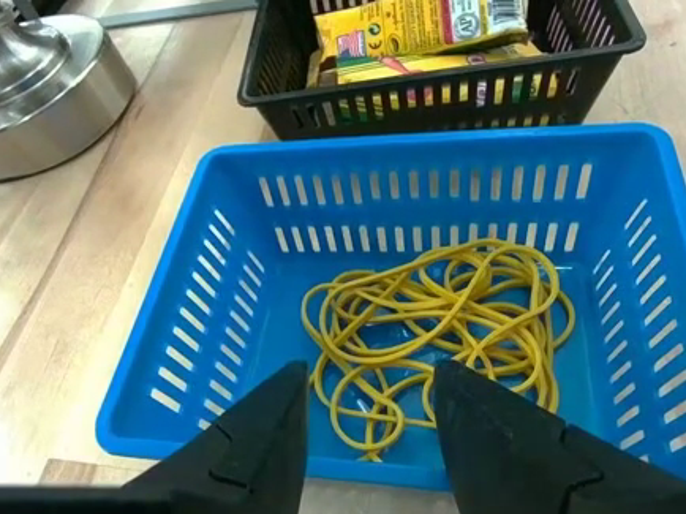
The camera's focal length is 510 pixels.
- lateral gap from the gripper to the blue tray at (196, 364) (metres; positive means right): -0.053
- end effector approach offset of the blue tray at (196, 364) (metres): 0.055
